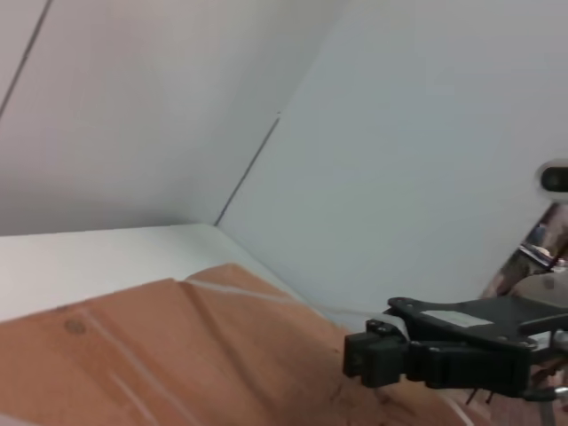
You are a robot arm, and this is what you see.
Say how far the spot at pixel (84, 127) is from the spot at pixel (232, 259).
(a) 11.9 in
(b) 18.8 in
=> (a)
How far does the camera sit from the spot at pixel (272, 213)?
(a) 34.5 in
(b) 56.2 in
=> (a)
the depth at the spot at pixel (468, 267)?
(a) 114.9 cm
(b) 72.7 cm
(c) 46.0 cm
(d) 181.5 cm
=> (b)
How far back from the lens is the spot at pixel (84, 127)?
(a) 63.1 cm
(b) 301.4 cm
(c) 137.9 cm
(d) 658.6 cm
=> (a)
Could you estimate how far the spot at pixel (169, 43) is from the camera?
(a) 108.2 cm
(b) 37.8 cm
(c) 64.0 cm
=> (c)
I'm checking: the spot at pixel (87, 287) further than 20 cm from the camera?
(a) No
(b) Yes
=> (b)
